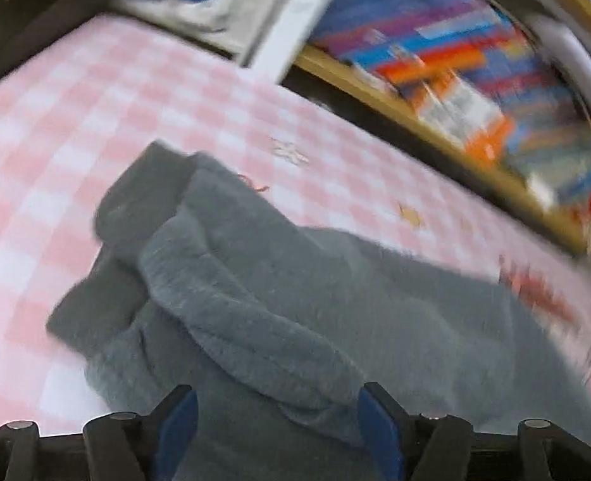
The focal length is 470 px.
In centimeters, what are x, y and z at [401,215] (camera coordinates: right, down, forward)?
(10.5, -2.5, 46.0)

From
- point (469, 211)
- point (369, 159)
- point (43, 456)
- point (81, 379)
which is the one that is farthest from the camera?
point (469, 211)

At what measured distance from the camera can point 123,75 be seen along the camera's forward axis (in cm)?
38.7

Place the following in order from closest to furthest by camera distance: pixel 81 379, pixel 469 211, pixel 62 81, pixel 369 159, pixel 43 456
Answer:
pixel 43 456, pixel 81 379, pixel 62 81, pixel 369 159, pixel 469 211

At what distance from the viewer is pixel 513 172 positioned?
0.712m

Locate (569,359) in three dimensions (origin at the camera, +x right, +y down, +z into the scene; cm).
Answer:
(31.2, 12.8, 45.8)

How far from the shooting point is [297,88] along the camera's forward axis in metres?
0.610

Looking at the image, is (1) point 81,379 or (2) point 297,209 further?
(2) point 297,209

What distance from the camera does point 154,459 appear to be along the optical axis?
8.6cm

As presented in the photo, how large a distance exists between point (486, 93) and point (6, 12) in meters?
0.609

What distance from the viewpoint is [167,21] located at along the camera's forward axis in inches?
21.49

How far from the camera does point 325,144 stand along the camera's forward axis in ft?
1.599

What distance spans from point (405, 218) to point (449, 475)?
0.403 meters

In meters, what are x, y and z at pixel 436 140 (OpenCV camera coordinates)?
(0.190, -0.137, 0.613)

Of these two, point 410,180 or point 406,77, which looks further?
point 406,77

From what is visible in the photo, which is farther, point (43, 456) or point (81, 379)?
point (81, 379)

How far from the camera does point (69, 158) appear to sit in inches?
10.89

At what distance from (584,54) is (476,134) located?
0.196 meters

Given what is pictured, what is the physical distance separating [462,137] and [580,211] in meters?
0.348

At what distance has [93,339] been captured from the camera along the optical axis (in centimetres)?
17.8

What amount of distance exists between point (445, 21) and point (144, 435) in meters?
0.633

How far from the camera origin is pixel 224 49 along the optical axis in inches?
22.87

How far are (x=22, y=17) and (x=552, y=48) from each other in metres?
0.630
